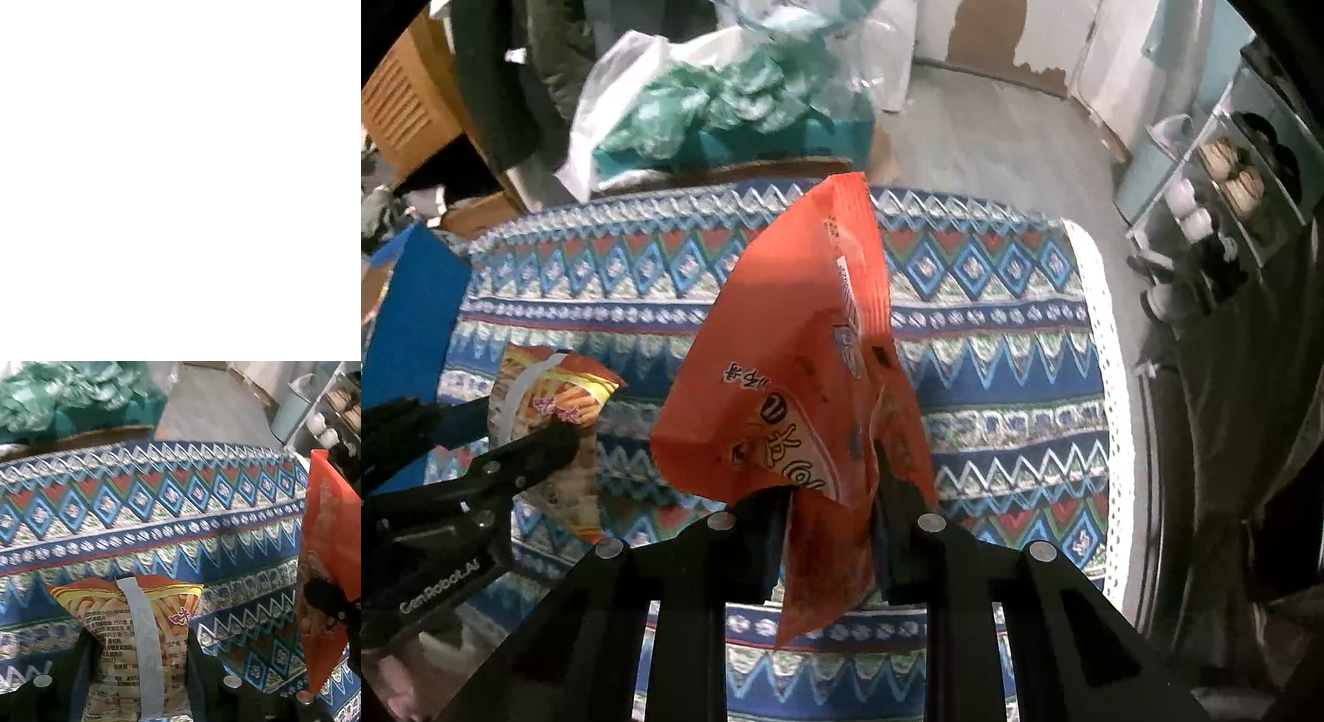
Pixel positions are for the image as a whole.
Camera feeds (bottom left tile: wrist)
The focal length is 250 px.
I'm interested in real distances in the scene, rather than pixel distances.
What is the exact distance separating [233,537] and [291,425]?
41.44 inches

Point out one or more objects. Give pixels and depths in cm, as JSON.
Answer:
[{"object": "patterned tablecloth", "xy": [56, 539], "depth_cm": 21.9}, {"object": "yellow-orange snack bag", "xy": [137, 641], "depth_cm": 9.3}]

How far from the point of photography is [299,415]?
3.147 feet

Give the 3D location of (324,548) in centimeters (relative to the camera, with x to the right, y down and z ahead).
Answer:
(9.1, 0.2, 13.9)

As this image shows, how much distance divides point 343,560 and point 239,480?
21.5 cm

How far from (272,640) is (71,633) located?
0.669 feet

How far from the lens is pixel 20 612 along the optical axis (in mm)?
178

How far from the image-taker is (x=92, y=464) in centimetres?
24.7

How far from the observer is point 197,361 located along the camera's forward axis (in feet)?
4.463

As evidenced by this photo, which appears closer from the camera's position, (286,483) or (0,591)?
(0,591)

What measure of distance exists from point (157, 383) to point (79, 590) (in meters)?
0.360

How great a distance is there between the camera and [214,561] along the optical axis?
0.266 metres

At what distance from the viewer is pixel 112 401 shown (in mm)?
313

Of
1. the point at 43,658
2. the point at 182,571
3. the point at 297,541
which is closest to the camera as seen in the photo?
the point at 43,658

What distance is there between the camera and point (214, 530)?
11.09 inches

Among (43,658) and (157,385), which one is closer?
(43,658)

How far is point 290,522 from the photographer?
0.312 meters

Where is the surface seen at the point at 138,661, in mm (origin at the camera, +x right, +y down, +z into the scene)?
(-15, 47, 90)
